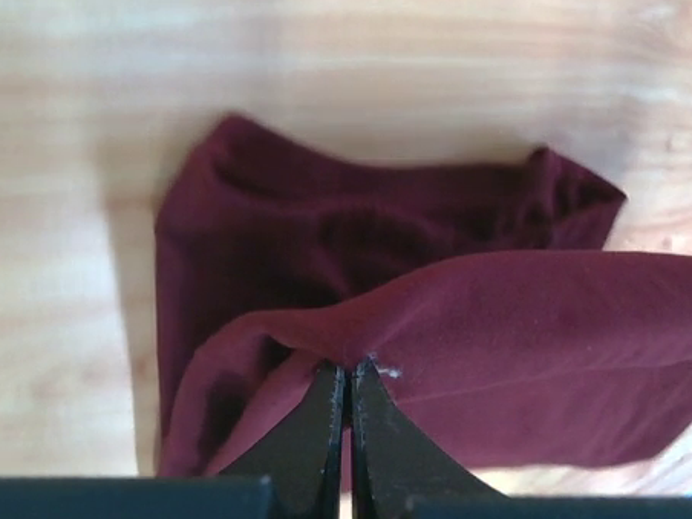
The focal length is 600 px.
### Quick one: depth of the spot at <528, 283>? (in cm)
Roughly 18.3 cm from the viewpoint.

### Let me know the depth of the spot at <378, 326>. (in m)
Around 0.148 m.

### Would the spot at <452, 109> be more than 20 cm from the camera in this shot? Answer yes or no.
yes

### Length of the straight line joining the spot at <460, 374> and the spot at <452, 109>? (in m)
Close to 0.141 m.

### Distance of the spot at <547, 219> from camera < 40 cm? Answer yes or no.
yes

